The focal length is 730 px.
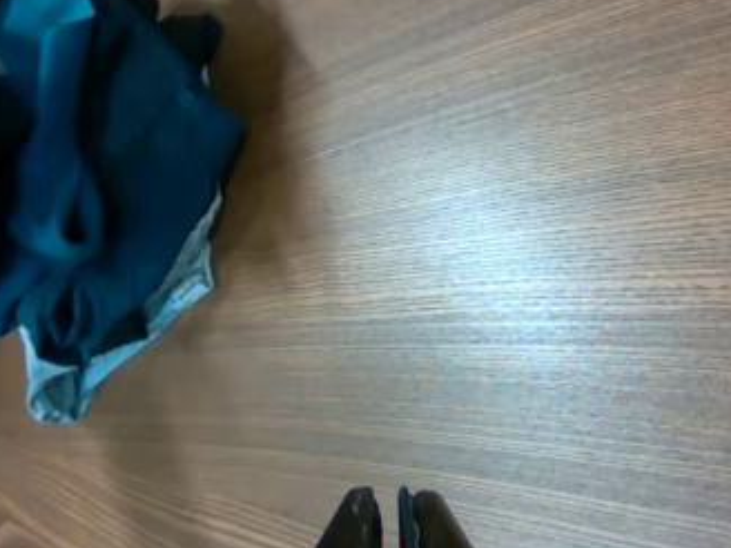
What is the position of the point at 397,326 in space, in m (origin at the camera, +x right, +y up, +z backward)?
(0.018, -0.028, -0.393)

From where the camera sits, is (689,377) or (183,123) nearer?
(689,377)

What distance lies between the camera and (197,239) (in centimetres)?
50.5

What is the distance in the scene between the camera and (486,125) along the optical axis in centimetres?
36.3

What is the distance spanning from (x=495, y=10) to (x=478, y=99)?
0.047 meters

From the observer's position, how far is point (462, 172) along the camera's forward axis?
14.61 inches

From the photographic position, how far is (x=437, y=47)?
1.287 ft

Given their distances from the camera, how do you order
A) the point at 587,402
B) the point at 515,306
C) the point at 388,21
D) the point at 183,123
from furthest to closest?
the point at 183,123, the point at 388,21, the point at 515,306, the point at 587,402

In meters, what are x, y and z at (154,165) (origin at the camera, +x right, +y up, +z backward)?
(-0.135, 0.070, -0.472)

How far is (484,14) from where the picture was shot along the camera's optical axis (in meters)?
0.371

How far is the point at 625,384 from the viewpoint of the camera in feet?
0.978

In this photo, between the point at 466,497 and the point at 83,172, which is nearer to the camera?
the point at 466,497

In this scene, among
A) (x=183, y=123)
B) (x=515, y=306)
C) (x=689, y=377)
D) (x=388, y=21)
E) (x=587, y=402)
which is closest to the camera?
(x=689, y=377)

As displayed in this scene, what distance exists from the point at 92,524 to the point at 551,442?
45.1cm

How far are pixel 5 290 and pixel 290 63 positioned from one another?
0.849 ft

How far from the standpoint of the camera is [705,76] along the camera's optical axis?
0.935 ft

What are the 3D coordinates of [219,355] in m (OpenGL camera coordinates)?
(-0.100, -0.056, -0.511)

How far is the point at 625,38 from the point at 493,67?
0.234ft

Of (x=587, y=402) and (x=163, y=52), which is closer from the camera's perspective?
(x=587, y=402)

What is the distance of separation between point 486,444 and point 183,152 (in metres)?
0.267

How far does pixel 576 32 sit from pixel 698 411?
178 millimetres

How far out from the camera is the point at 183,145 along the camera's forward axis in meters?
0.470

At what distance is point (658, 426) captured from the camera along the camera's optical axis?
28.6 cm
